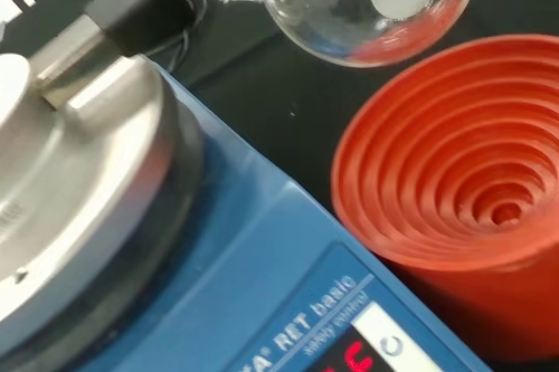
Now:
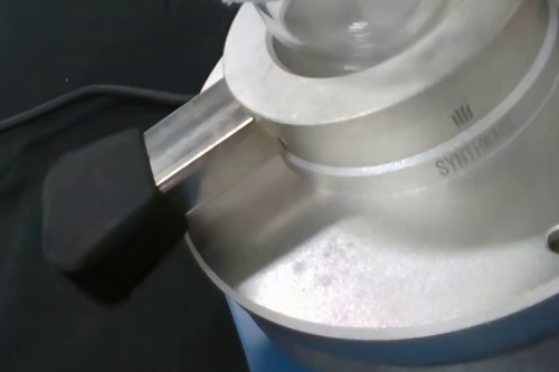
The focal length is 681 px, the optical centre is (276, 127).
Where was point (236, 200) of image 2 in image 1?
out of view
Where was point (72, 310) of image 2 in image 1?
out of view
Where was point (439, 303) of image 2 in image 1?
out of view
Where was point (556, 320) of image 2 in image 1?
[27, 332]
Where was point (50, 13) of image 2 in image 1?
out of view
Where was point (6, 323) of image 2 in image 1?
out of view
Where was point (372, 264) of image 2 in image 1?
out of view
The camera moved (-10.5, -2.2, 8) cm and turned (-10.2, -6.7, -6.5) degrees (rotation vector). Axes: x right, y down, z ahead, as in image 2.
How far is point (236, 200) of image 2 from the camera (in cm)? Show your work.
Match in image 1: out of view, so can't triangulate
Depth by eye ≈ 17.5 cm
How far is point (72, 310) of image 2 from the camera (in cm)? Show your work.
Match in image 1: out of view, so can't triangulate
Depth by eye ≈ 33.9 cm
